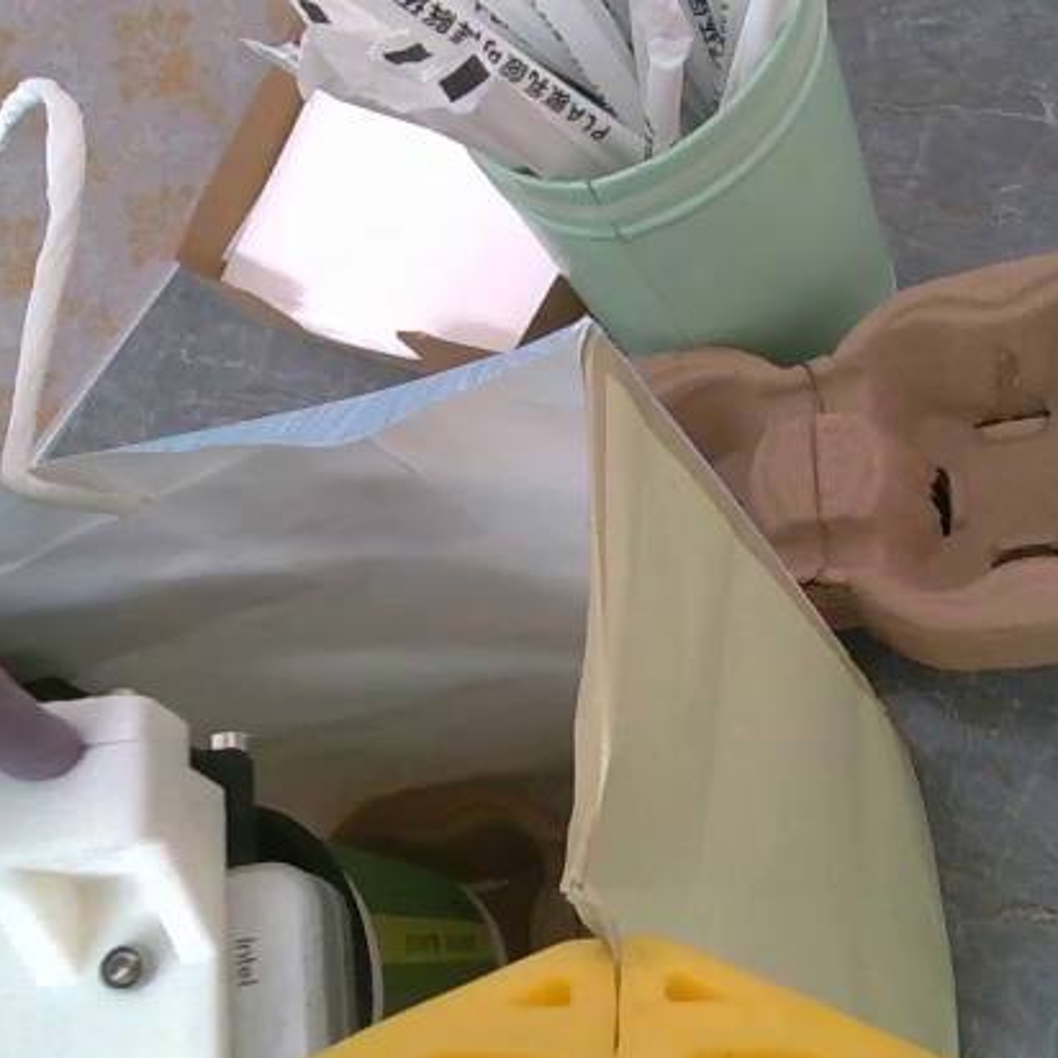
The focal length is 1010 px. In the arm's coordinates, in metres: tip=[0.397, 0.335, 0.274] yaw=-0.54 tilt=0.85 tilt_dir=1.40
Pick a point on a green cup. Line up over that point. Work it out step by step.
Green cup: at (745, 237)
Where the gripper would land: (806, 967)
Error right in the picture ~ -0.019 m
Error up in the picture ~ 0.191 m
Picture right, in the arm's axes = (cos(yaw), sin(yaw)) = (cos(-0.54), sin(-0.54)) = (0.858, -0.514)
Picture up, in the arm's axes = (-sin(yaw), cos(yaw)) = (0.514, 0.858)
Move = error right * picture right + error up * picture up = -0.019 * (0.858, -0.514) + 0.191 * (0.514, 0.858) = (0.082, 0.174) m
Target = tip + move = (0.397, 0.335) + (0.082, 0.174) = (0.479, 0.509) m
Length of the move = sqrt(0.082**2 + 0.174**2) = 0.192 m
Lined up already (within 0.02 m)? 0.192 >= 0.02, so no
